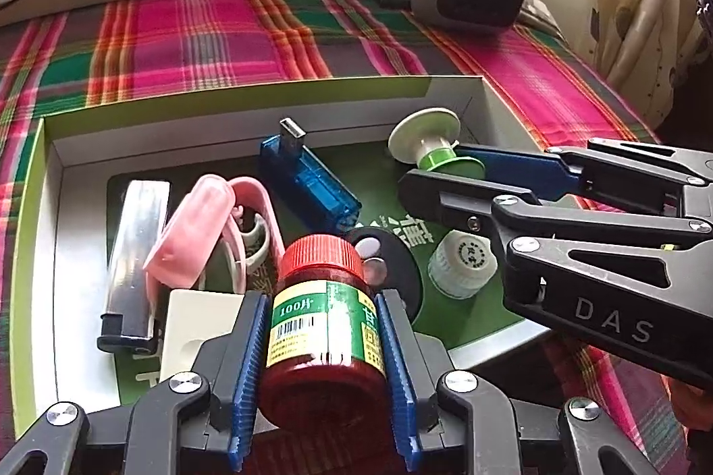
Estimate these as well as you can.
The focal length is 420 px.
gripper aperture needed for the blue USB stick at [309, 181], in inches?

1.0 inches

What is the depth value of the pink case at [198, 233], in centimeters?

14.5 centimeters

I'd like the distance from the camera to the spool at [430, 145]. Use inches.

6.6 inches

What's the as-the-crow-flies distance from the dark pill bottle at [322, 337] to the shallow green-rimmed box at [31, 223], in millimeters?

122 millimeters

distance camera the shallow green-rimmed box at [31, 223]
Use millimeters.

134 millimeters

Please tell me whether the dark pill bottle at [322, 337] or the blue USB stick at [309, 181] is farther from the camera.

the blue USB stick

